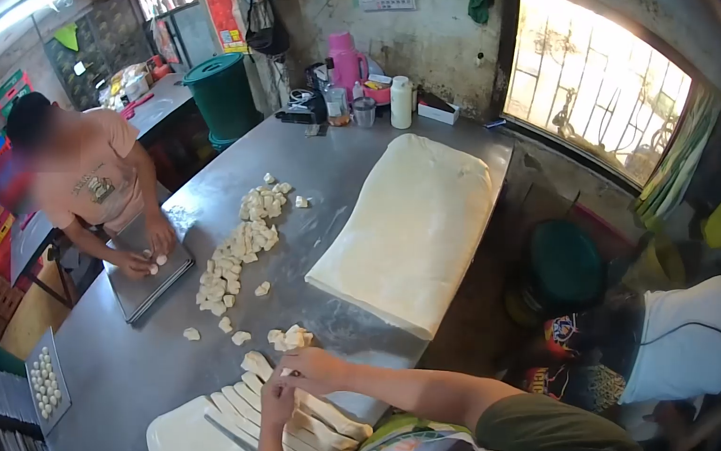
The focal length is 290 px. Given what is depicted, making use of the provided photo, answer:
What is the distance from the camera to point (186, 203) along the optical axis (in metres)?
1.065

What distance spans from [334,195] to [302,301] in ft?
1.355

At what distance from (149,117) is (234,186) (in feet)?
5.094

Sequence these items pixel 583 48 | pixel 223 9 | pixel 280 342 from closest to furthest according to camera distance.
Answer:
pixel 280 342 → pixel 583 48 → pixel 223 9

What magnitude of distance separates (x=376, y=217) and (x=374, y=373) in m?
0.539

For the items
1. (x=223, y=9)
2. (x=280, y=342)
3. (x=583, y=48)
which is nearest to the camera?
(x=280, y=342)

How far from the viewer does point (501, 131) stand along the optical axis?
122.6 cm

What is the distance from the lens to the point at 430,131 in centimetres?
129.2

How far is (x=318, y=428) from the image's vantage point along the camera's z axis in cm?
54.8

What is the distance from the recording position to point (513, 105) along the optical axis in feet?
3.848

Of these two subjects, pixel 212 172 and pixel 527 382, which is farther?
pixel 212 172

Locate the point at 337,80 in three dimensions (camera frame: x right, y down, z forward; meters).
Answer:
(-0.092, -0.679, 1.231)

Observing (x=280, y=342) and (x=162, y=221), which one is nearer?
(x=280, y=342)

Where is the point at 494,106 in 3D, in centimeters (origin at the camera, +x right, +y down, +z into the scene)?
(64.7, -55.8, 119.1)

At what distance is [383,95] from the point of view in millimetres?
1268

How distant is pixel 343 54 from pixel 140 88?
244.7 centimetres

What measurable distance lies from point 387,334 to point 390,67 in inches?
49.86

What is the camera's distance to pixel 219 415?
1.807ft

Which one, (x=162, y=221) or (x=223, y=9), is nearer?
(x=162, y=221)

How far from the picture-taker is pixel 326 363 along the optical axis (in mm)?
438

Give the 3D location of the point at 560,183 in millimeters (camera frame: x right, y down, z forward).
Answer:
(1055, -218, 1237)

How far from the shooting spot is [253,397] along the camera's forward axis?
0.590 meters

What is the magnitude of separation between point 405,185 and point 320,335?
1.824ft
